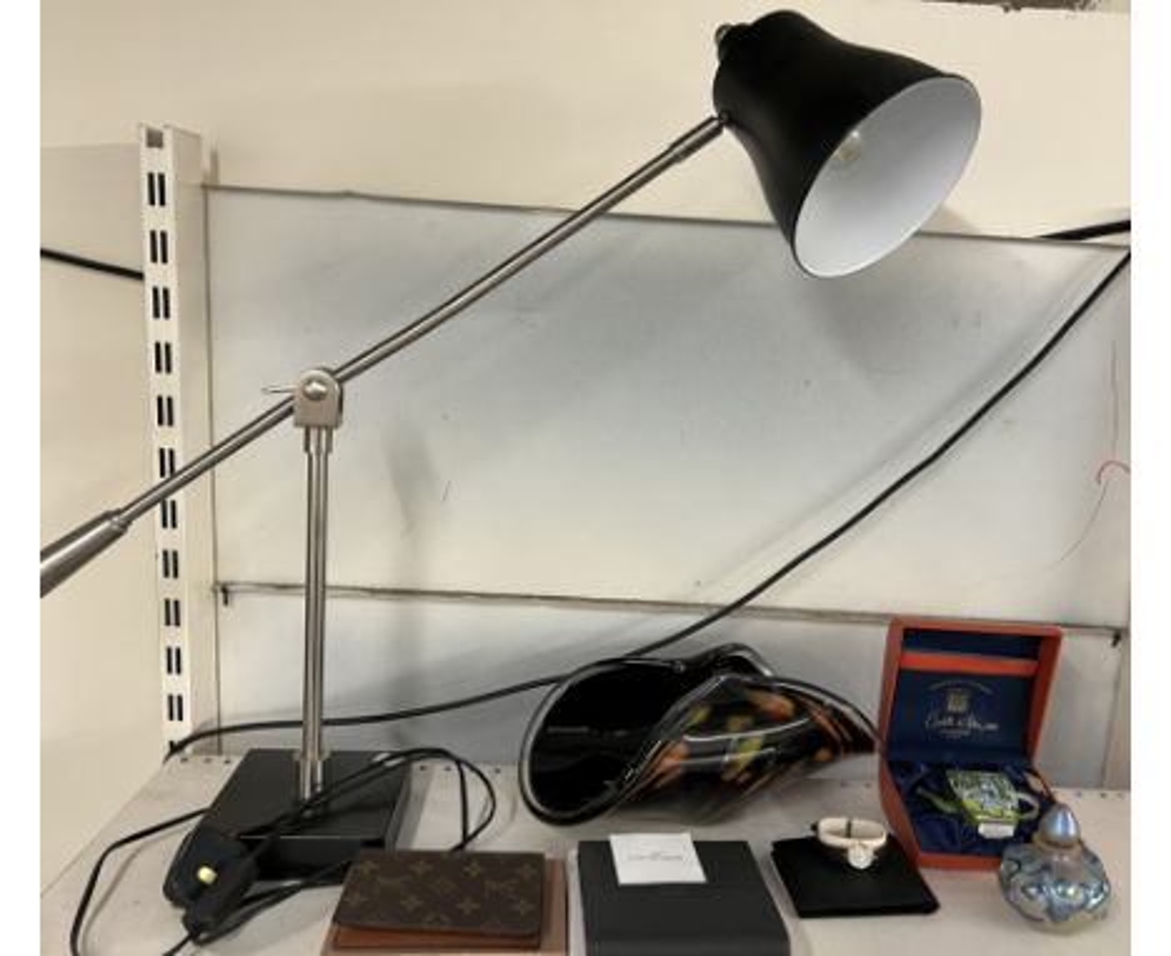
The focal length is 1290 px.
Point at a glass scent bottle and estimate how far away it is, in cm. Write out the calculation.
Position in the image: (1057, 877)
Endpoints: (1042, 817), (1072, 929)
Apparent size = sqrt((1072 - 1042)^2 + (929 - 817)^2) = 116 px
True size ≈ 7.7 cm
Depth = focal length * true size / apparent size = 1290 * 7.7 / 116 = 85.6 cm
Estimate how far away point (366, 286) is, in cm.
105.2
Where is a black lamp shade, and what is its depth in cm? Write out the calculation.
Position in the image: (841, 136)
Endpoints: (724, 31), (929, 213)
Apparent size = sqrt((929 - 724)^2 + (213 - 31)^2) = 274 px
True size ≈ 17.2 cm
Depth = focal length * true size / apparent size = 1290 * 17.2 / 274 = 81.0 cm
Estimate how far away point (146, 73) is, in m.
1.037
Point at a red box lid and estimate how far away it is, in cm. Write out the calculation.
Position in the image: (967, 689)
Endpoints: (882, 706), (1054, 671)
Apparent size = sqrt((1054 - 882)^2 + (706 - 671)^2) = 176 px
True size ≈ 13.8 cm
Depth = focal length * true size / apparent size = 1290 * 13.8 / 176 = 101.1 cm
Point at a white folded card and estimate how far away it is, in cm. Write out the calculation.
Position in the image: (656, 859)
Endpoints: (611, 852), (701, 867)
Apparent size = sqrt((701 - 611)^2 + (867 - 852)^2) = 91 px
True size ≈ 6.1 cm
Depth = focal length * true size / apparent size = 1290 * 6.1 / 91 = 86.5 cm
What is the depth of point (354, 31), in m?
1.029
